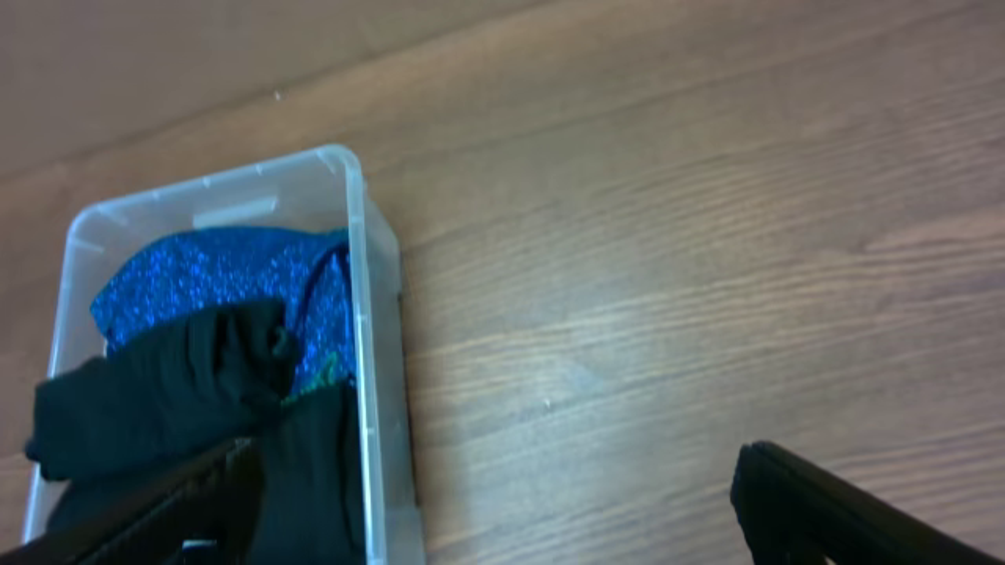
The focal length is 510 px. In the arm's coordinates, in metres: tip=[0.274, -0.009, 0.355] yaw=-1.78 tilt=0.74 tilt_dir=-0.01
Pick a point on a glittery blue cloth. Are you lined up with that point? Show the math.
Glittery blue cloth: at (222, 266)
Spot straight below the gripper: (573, 442)
Error right in the picture ≈ -0.282 m
Error up in the picture ≈ 0.139 m
Picture right, in the arm's axes = (cos(yaw), sin(yaw)) = (cos(-1.78), sin(-1.78)) = (-0.208, -0.978)
Picture up, in the arm's axes = (-sin(yaw), cos(yaw)) = (0.978, -0.208)
Move = error right · picture right + error up · picture up = -0.282 · (-0.208, -0.978) + 0.139 · (0.978, -0.208) = (0.195, 0.247) m
Goal = tip + move = (0.274, -0.009) + (0.195, 0.247) = (0.469, 0.238) m
Distance to move = √(0.195² + 0.247²) = 0.315 m
Lined up (within 0.02 m)? 0.315 ≥ 0.02, so no
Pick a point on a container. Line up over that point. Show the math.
Container: at (299, 190)
Spot straight below the gripper: (573, 442)
Error right in the picture ≈ -0.235 m
Error up in the picture ≈ 0.216 m
Picture right, in the arm's axes = (cos(yaw), sin(yaw)) = (cos(-1.78), sin(-1.78)) = (-0.208, -0.978)
Picture up, in the arm's axes = (-sin(yaw), cos(yaw)) = (0.978, -0.208)
Move = error right · picture right + error up · picture up = -0.235 · (-0.208, -0.978) + 0.216 · (0.978, -0.208) = (0.260, 0.185) m
Goal = tip + move = (0.274, -0.009) + (0.260, 0.185) = (0.534, 0.176) m
Distance to move = √(0.260² + 0.185²) = 0.319 m
Lined up before the move (within 0.02 m)? 0.319 ≥ 0.02, so no
